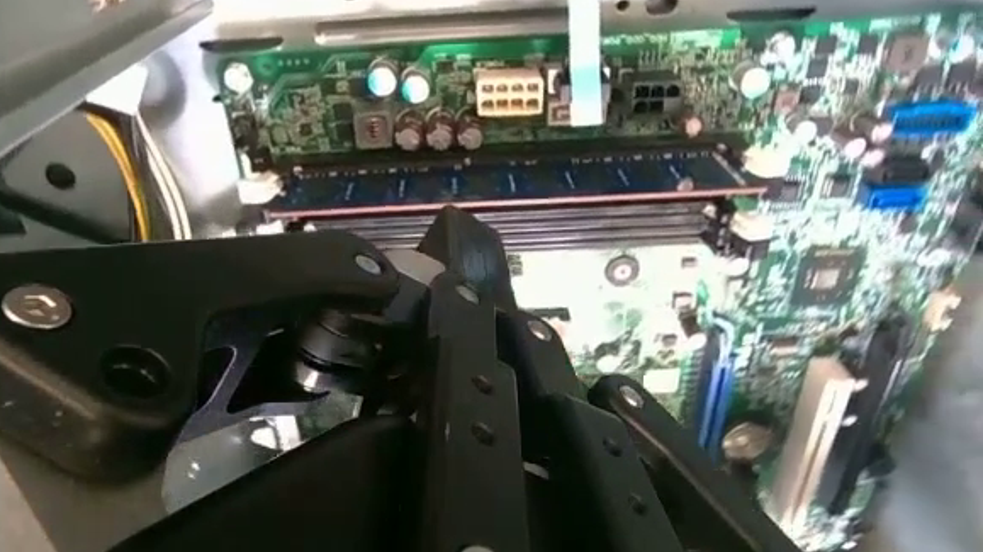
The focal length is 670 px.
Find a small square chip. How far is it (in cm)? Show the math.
Position in the image: (831, 270)
Edge pixels: (796, 275), (859, 278)
Apparent span = sqrt((859 - 796)^2 + (278 - 275)^2) = 63 px
Physical span ≈ 2.3 cm
Depth = focal length * physical span / apparent span = 670 * 2.3 / 63 = 24.5 cm
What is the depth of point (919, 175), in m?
0.206
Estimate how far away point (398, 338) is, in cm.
10.7
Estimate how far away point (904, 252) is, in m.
0.229
